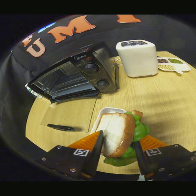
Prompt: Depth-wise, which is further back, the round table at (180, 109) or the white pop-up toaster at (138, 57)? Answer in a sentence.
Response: That would be the white pop-up toaster.

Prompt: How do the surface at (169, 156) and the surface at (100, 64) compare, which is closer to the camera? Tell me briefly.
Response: The surface at (169, 156), it seems.

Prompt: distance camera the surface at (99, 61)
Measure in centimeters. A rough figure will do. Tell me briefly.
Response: 19 centimetres or so.

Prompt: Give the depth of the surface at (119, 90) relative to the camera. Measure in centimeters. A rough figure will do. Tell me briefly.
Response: About 30 centimetres.

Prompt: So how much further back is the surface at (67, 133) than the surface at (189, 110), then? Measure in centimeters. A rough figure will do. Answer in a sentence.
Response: That's about 15 centimetres.

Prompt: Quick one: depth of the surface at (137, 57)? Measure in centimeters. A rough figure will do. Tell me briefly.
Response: Around 22 centimetres.

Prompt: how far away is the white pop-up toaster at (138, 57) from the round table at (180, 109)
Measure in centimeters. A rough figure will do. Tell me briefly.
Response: Best guess: 22 centimetres.

